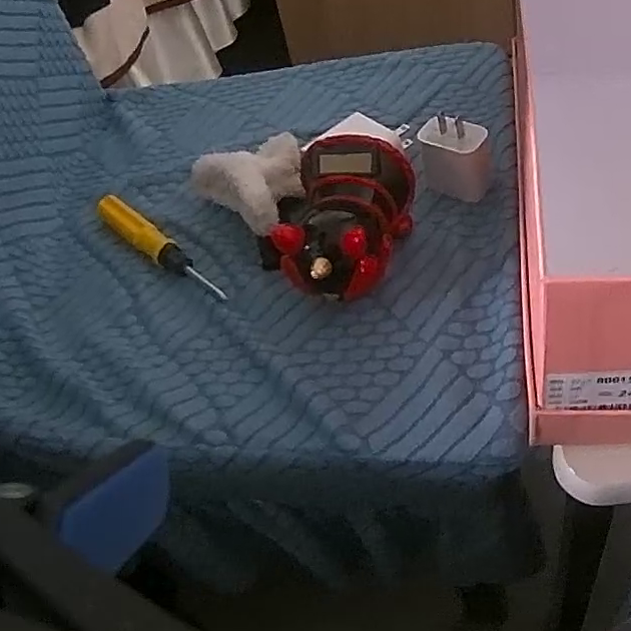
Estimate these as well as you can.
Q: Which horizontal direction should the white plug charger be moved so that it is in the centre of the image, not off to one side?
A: Left.
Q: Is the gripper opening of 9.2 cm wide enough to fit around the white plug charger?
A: Yes.
